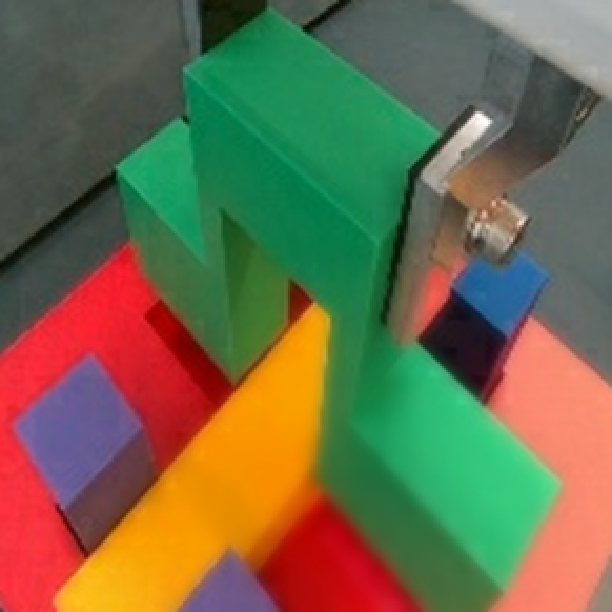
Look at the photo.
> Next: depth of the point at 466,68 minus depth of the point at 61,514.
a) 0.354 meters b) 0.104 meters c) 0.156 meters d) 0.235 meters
d)
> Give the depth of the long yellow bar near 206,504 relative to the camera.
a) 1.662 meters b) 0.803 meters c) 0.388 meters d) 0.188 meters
d)
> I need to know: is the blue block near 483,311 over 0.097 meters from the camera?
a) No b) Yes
b)
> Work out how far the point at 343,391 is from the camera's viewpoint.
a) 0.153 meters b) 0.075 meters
a)
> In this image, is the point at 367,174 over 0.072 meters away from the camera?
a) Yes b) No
a)
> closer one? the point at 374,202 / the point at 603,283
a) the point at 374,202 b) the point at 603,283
a)
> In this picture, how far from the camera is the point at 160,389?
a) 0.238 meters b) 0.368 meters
a)
